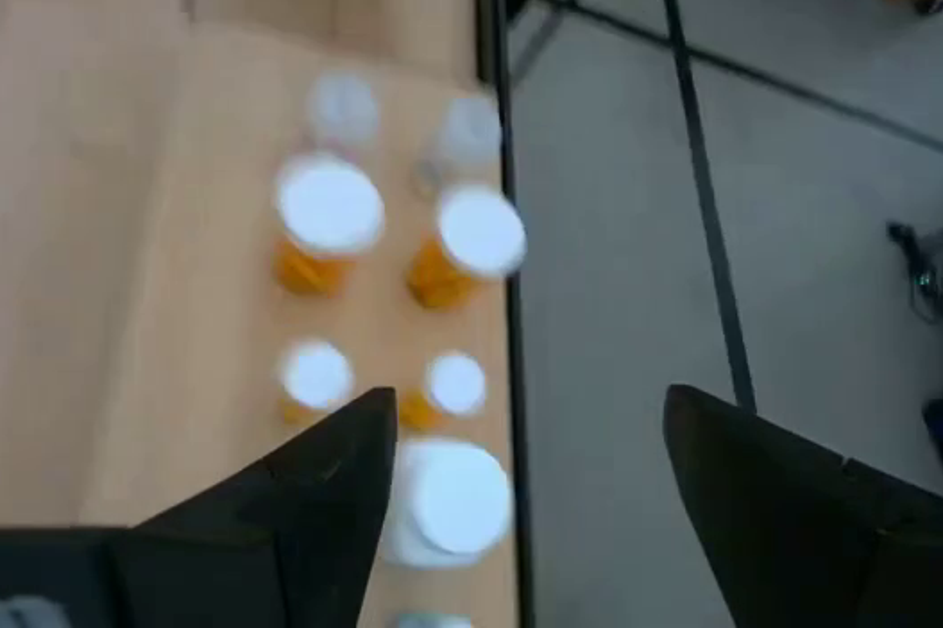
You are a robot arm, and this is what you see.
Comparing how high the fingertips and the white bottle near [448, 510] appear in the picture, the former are higher.
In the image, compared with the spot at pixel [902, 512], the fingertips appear higher.
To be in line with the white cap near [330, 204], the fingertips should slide 2.8 in to the left.
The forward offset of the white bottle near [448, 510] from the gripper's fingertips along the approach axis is 2.9 in.
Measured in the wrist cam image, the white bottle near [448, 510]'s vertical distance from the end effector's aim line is 3.3 in down.
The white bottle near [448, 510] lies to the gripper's left.
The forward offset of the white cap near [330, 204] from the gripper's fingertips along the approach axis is 5.9 in.
